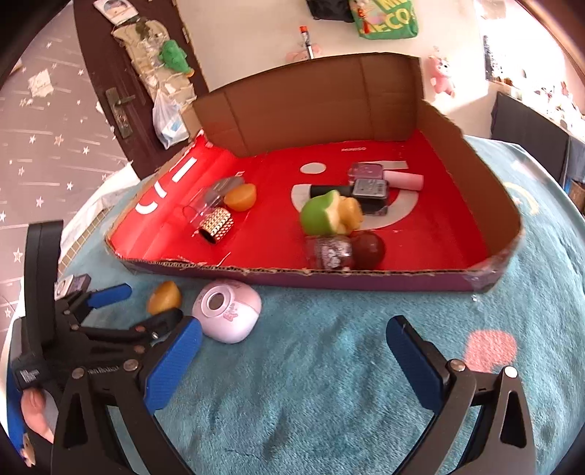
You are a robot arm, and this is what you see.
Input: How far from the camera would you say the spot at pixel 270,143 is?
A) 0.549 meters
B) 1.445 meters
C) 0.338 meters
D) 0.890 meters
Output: C
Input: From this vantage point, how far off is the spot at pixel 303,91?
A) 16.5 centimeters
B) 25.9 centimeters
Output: B
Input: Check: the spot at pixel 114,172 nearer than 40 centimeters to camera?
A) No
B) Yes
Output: A
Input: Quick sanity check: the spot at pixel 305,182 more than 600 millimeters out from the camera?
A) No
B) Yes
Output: A
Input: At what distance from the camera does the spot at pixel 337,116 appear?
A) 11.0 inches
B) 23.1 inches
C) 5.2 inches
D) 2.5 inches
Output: A
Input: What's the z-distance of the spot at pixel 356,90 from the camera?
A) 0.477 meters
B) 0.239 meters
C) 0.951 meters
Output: B
